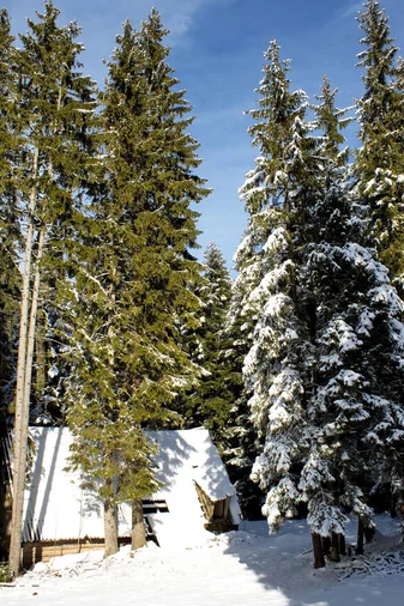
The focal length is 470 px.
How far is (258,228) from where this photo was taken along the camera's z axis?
50.5 feet

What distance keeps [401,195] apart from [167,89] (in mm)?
11303

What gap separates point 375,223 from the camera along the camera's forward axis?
54.7ft

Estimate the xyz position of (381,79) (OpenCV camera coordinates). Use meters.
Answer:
(7.13, -8.86, 18.33)

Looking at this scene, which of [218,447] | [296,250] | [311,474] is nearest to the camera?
[311,474]

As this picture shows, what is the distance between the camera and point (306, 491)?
42.7 feet

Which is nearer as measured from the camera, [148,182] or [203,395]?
[148,182]

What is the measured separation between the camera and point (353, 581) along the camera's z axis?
12037mm

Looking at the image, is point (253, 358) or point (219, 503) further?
point (219, 503)

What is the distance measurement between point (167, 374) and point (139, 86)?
38.9ft

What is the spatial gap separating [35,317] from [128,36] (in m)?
12.6

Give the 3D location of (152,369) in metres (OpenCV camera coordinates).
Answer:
(-1.84, 2.49, 17.81)

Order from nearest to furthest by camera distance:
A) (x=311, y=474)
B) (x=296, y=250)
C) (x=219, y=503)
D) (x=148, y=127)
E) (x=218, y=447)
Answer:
(x=311, y=474) → (x=296, y=250) → (x=148, y=127) → (x=219, y=503) → (x=218, y=447)

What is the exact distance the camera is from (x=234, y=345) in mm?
30740

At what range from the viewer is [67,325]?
18195mm

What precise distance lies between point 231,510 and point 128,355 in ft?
41.4

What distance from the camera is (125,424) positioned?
16.1m

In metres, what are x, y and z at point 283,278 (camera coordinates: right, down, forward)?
(2.58, -0.78, 14.92)

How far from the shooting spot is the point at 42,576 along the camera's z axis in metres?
16.1

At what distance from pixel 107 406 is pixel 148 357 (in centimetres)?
252

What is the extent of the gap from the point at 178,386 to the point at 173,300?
3.48m

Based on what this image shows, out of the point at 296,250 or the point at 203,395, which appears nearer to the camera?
the point at 296,250

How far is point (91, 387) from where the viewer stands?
16.4 meters
